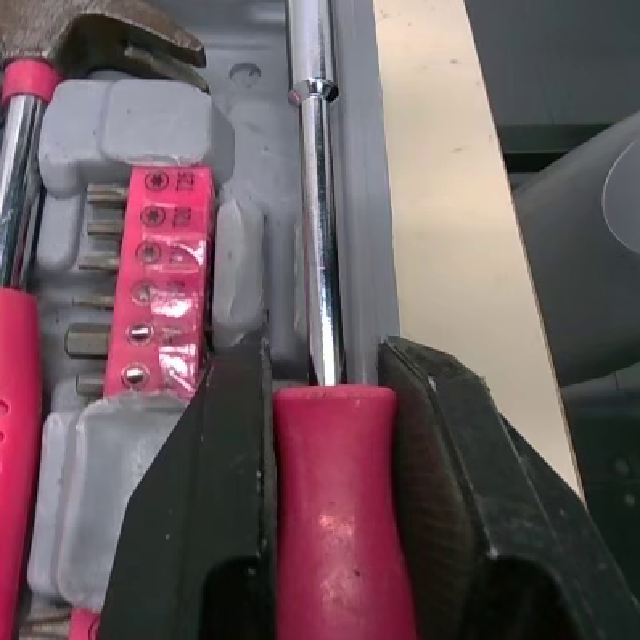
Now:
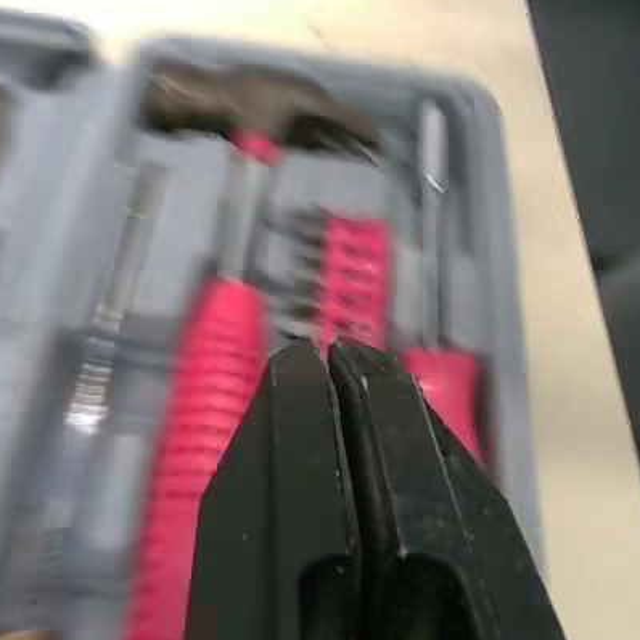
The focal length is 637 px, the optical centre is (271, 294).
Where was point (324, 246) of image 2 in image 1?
[120, 214]
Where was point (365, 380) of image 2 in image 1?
on the gripper
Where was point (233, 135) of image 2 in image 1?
out of view
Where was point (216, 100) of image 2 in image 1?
out of view
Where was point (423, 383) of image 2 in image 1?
hidden
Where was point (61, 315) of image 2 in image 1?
out of view
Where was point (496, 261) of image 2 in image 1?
[364, 204]
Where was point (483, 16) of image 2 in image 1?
out of view
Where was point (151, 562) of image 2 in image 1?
out of view
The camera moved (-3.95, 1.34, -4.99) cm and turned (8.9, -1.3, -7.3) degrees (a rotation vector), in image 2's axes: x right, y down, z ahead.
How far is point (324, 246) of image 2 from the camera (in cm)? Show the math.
In image 1: (120, 214)
Lens distortion: small
Without the rotation = (120, 214) rotated by (-8.9, 1.3, 7.3) degrees = (141, 296)
Shift in x = 141 - 324 = -183 px
Pixels from centre = 141 - 271 = -130 px
Depth = (focal length * move right - pixels from centre * move ahead) / shift = (637 * (-3.95) - (-130) * (-4.99)) / (-183) = (-2516.15 - 648.7) / (-183) = -3164.85 / (-183) = 17.3 cm
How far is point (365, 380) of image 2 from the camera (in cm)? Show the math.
In image 1: it moves with the camera, so can't triangulate
Estimated depth ≈ 7.4 cm
